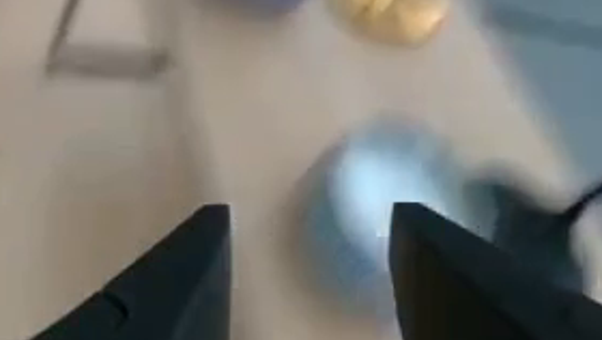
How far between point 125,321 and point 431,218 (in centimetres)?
4.9

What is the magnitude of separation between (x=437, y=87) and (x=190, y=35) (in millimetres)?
125

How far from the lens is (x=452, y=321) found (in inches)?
3.31

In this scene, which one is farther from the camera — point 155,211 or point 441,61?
point 155,211

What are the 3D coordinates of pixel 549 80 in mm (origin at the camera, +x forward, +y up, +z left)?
(2458, 313, -853)

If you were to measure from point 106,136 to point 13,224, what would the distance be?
8.0 cm

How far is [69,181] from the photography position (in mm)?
374

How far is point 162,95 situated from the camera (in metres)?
0.44

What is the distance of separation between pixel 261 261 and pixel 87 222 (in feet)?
0.56

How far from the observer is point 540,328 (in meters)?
0.07

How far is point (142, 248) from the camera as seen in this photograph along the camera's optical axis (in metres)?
0.38

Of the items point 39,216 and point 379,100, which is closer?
point 379,100

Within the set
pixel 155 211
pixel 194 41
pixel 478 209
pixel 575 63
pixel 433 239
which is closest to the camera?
pixel 433 239

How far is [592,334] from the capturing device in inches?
2.67

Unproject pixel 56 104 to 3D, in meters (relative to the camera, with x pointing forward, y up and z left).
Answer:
(0.397, 0.038, 0.144)

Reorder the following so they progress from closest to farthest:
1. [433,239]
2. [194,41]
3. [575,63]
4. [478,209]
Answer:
1. [433,239]
2. [478,209]
3. [194,41]
4. [575,63]

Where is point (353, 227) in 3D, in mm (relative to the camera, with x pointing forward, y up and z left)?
(211, -17, -15)

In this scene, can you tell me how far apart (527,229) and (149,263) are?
0.719ft

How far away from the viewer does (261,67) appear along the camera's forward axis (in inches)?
11.01

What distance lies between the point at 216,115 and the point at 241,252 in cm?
5.5

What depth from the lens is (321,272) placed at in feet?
0.78

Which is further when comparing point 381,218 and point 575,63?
point 575,63

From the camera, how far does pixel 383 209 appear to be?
22.3cm
